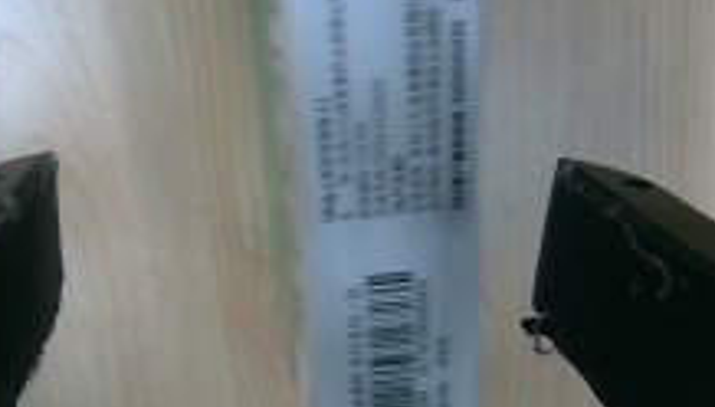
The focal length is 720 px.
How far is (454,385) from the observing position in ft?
0.437

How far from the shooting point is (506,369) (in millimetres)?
256

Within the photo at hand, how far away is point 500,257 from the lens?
23.8cm

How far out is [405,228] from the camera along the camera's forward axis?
11.9cm

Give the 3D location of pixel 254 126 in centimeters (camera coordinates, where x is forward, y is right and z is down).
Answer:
(20.4, -3.0, -2.2)

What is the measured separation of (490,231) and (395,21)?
0.137 m

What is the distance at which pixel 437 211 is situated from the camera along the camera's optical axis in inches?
4.70

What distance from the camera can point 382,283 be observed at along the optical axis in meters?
0.123

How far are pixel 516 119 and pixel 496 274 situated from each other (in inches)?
2.01

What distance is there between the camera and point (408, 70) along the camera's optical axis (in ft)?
0.359

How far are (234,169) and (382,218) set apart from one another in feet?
0.324

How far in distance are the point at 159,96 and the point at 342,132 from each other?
10.1cm

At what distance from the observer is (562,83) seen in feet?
0.722

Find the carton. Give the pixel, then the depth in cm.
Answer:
(378, 136), 11.2 cm

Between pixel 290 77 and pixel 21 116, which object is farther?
pixel 21 116

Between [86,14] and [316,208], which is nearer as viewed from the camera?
[316,208]

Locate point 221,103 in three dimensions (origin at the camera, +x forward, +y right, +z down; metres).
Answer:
(0.199, -0.039, -0.029)

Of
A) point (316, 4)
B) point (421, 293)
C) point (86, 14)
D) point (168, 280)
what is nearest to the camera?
point (316, 4)
